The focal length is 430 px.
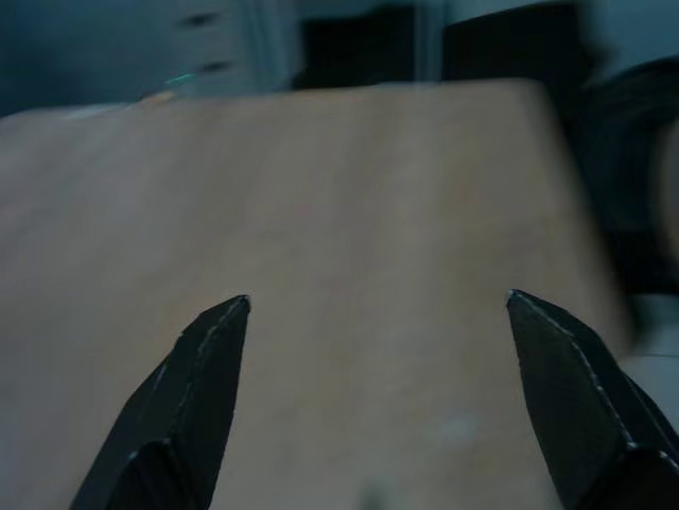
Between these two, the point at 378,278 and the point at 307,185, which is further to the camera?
the point at 307,185

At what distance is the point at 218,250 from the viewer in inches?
12.31

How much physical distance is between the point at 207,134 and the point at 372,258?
0.267m

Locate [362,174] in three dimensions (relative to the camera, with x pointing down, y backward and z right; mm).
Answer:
(-65, -360, 16)

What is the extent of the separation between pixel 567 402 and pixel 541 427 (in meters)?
0.014

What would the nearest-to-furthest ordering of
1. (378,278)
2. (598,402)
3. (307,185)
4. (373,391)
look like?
1. (598,402)
2. (373,391)
3. (378,278)
4. (307,185)

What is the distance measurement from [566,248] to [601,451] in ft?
0.747

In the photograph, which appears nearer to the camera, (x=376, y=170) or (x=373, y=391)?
(x=373, y=391)

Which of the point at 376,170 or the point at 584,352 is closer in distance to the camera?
the point at 584,352

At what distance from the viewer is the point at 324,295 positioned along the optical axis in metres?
0.267

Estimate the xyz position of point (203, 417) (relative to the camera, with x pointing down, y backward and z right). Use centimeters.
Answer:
(2.8, -7.4, -2.4)

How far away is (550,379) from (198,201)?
1.077 feet

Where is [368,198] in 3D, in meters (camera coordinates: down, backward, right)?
(-0.042, -0.335, 0.020)

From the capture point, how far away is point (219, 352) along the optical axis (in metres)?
0.084

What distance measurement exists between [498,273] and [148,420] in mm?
233

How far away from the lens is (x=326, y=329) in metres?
0.247

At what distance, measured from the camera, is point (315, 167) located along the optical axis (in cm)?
37.9

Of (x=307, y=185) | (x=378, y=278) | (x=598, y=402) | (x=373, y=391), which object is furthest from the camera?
(x=307, y=185)

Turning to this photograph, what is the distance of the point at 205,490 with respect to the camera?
7.4 cm

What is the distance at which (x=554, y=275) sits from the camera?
0.256 m

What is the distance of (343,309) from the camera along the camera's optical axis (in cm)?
25.7

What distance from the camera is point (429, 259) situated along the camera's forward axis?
0.279m

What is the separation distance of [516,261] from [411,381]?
0.107m
